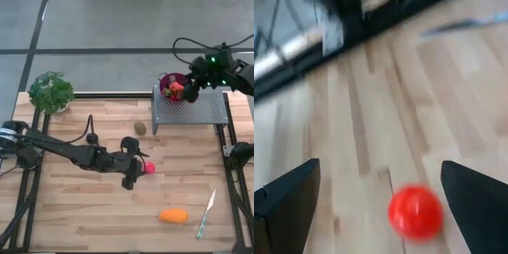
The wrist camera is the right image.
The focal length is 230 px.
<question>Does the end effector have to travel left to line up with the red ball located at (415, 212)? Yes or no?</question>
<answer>no</answer>
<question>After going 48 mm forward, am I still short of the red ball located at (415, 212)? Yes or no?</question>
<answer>yes</answer>
